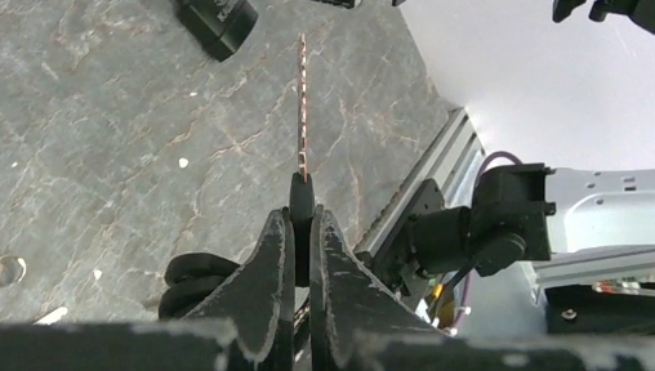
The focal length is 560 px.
Tell which is farther away: the surface at <56, 356> or the surface at <250, 152>. surface at <250, 152>
From where the camera is, is the surface at <388, 197> the more distant one compared to the surface at <499, 47>? (Y/N) N
Range to the surface at <543, 197>, in cm? Just the number. 48.8
What's the range from the camera to the surface at <637, 204>, in cm? Just the number. 45.4
Estimate the real-world distance between the surface at <56, 356> and the surface at <543, 197>. Report lengths in cm. Just the number. 49.8
Checking: how far is the surface at <567, 150> from my camera right now, in cm? Just the number. 79.5
Measure the surface at <388, 197> to the surface at <499, 47>, straight line. Report lengths in cm. Just the number. 31.5
